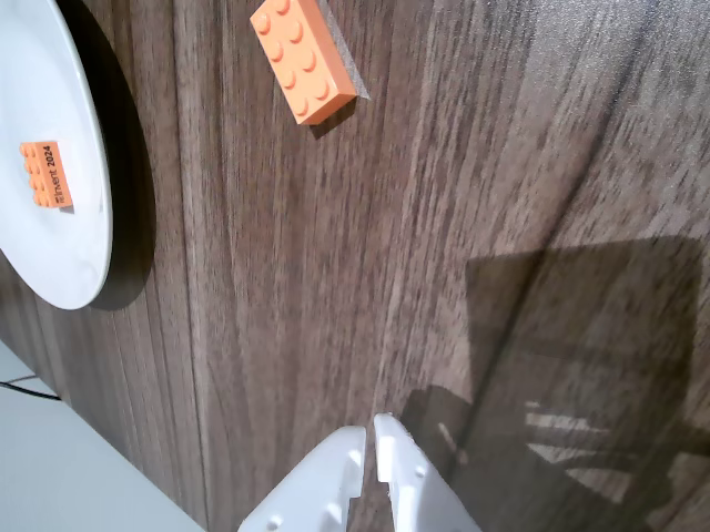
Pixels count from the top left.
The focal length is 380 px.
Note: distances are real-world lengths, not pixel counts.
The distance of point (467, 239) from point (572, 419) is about 59 mm.
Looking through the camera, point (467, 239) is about 111 mm away.
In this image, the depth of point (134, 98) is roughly 176 mm.
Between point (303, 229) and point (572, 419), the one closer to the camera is point (572, 419).
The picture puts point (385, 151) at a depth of 117 mm.
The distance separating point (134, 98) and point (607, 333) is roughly 202 mm.
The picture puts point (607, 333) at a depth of 98 mm.
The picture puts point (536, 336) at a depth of 108 mm.
